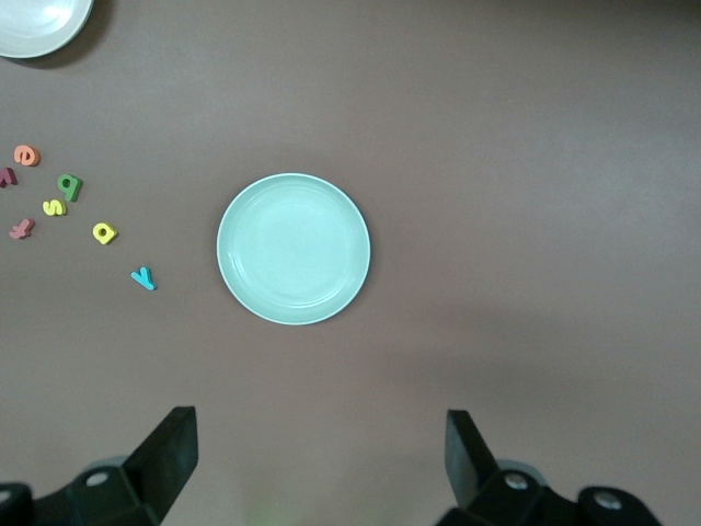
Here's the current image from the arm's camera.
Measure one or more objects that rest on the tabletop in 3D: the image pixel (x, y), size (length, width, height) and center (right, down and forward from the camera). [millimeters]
turquoise plate: [292, 249], [194, 194, 20], [-74, -16, 566] mm

